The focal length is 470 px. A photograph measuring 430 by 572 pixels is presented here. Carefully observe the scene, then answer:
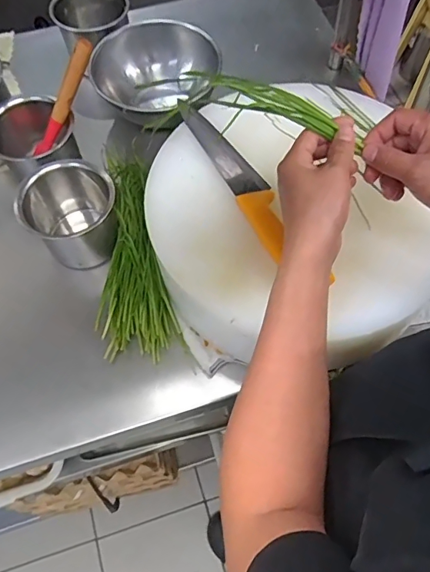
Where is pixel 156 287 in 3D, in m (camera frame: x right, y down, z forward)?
(-0.072, 0.003, 0.586)

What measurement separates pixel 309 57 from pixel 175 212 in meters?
0.519

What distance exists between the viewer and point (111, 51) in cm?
72.3

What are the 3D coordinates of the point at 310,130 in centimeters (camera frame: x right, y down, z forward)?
(8.7, -14.0, 43.3)

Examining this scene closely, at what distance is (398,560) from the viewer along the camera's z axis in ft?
0.615

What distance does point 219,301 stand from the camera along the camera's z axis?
1.597 feet

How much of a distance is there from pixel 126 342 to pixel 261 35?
627 millimetres

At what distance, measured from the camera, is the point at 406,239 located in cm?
50.8

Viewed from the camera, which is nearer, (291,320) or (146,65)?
(291,320)

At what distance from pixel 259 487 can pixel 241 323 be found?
0.195 meters

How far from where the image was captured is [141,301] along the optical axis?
1.900 feet

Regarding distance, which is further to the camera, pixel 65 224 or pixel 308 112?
pixel 65 224

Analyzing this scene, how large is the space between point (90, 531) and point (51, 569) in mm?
129

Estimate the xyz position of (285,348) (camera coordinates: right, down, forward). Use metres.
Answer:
(0.055, 0.048, 0.354)

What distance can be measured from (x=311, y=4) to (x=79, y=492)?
102.9 centimetres

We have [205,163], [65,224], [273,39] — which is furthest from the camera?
[273,39]

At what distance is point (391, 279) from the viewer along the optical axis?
0.505 meters

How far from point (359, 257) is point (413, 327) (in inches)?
5.27

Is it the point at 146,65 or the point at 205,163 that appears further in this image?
the point at 146,65

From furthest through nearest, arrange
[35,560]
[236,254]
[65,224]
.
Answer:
[35,560] > [65,224] > [236,254]

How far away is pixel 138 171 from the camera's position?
27.47 inches

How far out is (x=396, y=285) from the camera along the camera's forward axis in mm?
502

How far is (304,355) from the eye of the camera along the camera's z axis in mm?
360
